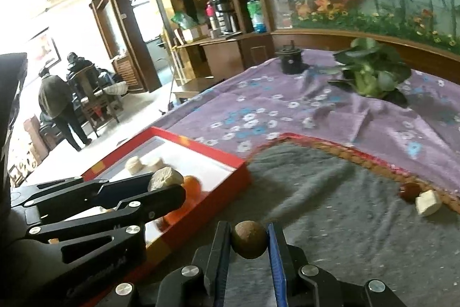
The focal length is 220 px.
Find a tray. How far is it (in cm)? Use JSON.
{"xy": [229, 161], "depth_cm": 27.0}
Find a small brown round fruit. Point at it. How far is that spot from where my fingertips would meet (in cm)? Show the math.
Where the fingertips would meet: at (247, 234), depth ≈ 12.9 cm
Small brown round fruit: at (248, 238), depth ≈ 11.2 cm
Ahead = object depth − fingertip depth = 11.2 − 12.9 = -1.7 cm
Right of the fingertips ≈ 0.0 cm
Down from the fingertips ≈ -0.2 cm
Total distance = √(ahead² + right² + down²) = √((-1.7)² + 0.0² + (-0.2)²) = 1.7 cm
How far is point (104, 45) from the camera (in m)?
3.369
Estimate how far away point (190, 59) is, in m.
1.962
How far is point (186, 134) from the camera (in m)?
0.402
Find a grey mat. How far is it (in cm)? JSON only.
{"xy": [367, 241], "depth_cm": 17.5}
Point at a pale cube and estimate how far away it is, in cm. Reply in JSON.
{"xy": [428, 202], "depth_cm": 15.9}
